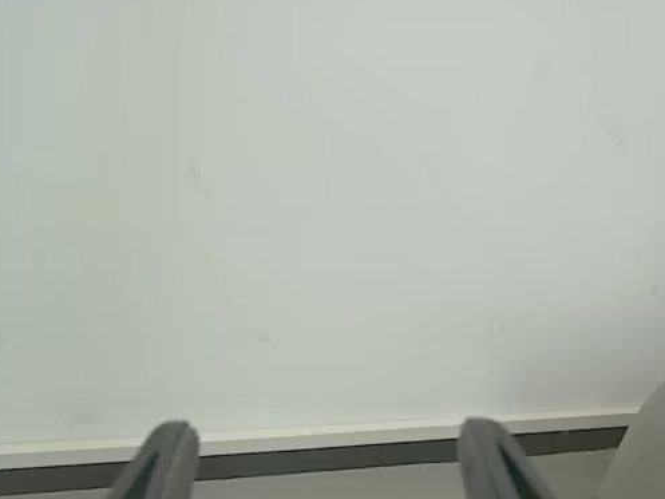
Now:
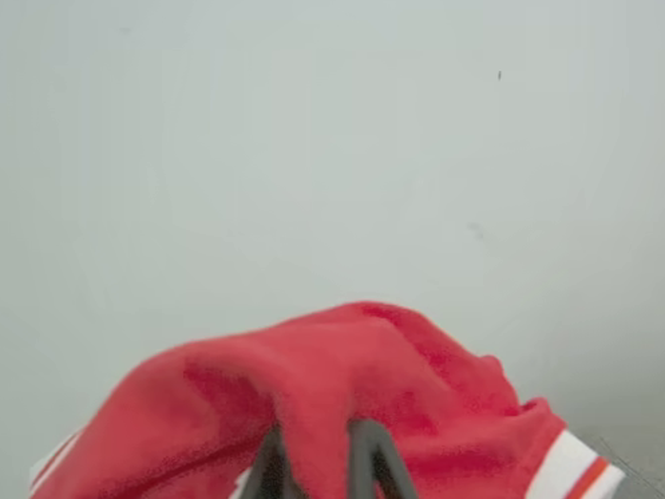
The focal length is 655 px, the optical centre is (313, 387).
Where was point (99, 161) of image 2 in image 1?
[223, 14]
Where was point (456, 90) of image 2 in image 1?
out of view
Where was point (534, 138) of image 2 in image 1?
out of view
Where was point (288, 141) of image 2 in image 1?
[419, 6]
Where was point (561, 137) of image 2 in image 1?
out of view
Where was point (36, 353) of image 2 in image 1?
[143, 223]
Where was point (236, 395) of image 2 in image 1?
moved
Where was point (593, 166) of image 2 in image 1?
out of view
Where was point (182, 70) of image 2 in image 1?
out of view
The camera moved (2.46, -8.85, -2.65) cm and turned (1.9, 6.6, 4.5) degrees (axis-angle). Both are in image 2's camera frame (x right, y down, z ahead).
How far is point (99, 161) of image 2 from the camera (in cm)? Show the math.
Same point in image 1: (223, 14)
Lens distortion: small
With the camera's turn undone = (223, 14) rotated by (-1.9, -6.6, -4.5) degrees = (118, 44)
Parallax in y = 44 - 161 = -117 px
Pixels from centre = 44 - 387 = -343 px
Depth = (focal length * move down - pixels from centre * move ahead) / parallax = (655 * (-8.85) - (-343) * (-2.65)) / (-117) = (-5796.75 - 908.95) / (-117) = -6705.7 / (-117) = 57.3 cm
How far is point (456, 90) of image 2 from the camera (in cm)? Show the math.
Same point in image 1: out of view, so can't triangulate
Estimated depth ≈ 64.8 cm
